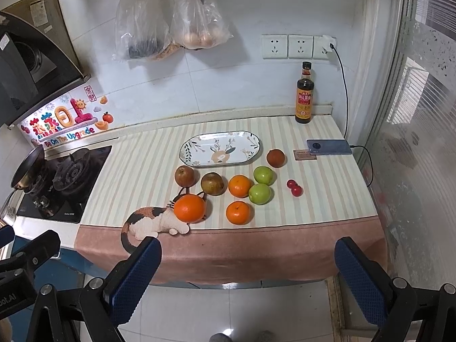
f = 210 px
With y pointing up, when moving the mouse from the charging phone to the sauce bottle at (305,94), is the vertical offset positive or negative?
positive
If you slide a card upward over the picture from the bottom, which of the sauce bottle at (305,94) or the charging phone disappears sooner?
the charging phone
